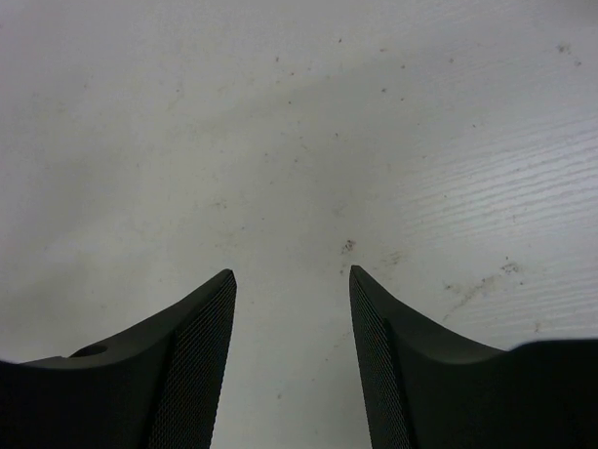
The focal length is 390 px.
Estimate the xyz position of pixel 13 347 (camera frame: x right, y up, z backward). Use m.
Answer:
(-0.304, -0.131, -0.406)

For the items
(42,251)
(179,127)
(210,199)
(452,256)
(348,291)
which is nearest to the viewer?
(452,256)

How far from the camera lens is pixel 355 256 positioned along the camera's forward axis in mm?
256

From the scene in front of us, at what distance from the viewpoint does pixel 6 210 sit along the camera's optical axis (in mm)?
443

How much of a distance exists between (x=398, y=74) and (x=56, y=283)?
1.232 feet

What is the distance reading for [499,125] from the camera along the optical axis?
227 mm

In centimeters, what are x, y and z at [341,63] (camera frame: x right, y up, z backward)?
(3.1, 11.6, -27.8)

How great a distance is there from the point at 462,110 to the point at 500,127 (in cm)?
2.5

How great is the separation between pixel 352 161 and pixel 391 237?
2.34 inches

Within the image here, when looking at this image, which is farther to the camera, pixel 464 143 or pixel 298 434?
pixel 298 434

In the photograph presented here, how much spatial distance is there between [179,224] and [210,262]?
46mm

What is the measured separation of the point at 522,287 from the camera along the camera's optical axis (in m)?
0.212

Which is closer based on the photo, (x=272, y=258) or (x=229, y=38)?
(x=272, y=258)

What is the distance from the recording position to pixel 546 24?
0.222 meters

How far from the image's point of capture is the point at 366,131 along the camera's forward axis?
263mm

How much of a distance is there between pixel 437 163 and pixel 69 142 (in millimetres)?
371

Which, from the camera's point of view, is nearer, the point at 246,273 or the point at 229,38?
the point at 246,273

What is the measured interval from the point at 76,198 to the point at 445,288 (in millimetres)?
358

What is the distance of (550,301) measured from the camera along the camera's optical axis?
20.6 centimetres

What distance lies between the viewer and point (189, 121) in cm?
33.5

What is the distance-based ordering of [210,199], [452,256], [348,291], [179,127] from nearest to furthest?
1. [452,256]
2. [348,291]
3. [210,199]
4. [179,127]

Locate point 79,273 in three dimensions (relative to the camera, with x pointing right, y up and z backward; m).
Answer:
(-0.214, -0.048, -0.374)

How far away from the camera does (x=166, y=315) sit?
0.325 ft
